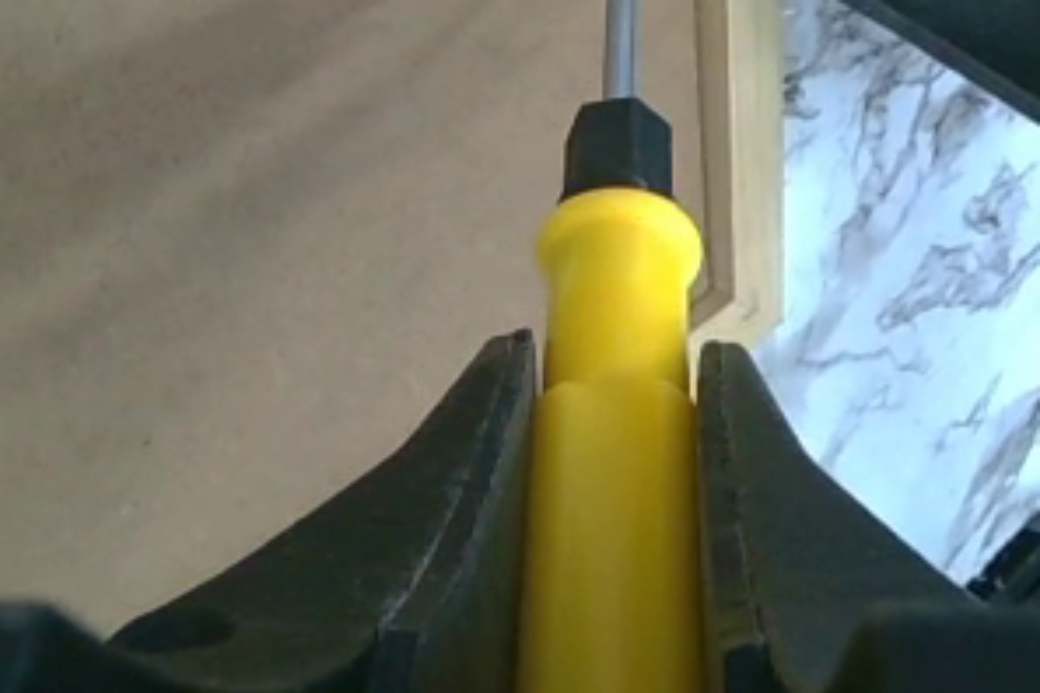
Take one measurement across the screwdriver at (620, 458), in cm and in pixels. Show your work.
Physical size ≈ 1.3 cm
Opposite edges: (530, 458), (695, 458)
Size in pixels = 695 − 530 = 165 px
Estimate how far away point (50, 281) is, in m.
0.163
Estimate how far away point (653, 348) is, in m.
0.138
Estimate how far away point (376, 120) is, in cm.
19.2
